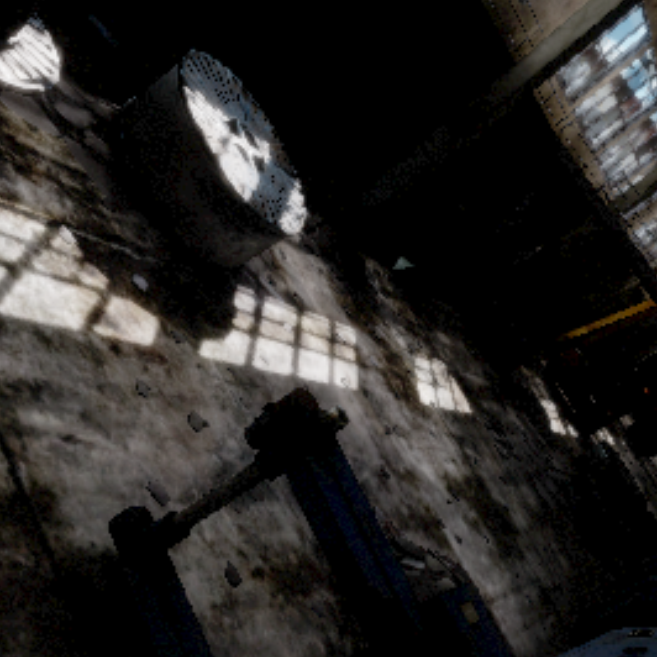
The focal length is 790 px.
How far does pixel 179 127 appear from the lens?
26.6 feet

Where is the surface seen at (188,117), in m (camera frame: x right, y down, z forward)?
(-1.35, -1.92, 8.03)

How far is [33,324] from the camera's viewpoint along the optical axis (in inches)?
220

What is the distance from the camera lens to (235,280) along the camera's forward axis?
30.3 feet

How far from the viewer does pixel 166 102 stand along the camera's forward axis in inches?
325

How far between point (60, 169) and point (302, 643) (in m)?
4.73

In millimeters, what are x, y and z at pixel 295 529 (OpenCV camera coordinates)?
(-298, 1784, 6686)

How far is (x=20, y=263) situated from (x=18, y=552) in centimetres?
256

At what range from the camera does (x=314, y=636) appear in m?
5.86

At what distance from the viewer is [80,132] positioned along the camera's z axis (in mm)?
8332

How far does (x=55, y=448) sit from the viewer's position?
4926 millimetres

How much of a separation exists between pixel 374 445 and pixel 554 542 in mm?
6073

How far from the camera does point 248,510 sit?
6282 mm

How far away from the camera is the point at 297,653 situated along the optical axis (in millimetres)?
5539

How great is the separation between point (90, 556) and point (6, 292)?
6.82 feet

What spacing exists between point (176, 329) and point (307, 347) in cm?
274

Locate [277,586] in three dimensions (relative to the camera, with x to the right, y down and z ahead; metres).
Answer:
(-0.40, 2.03, 5.90)

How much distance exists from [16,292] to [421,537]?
17.4ft
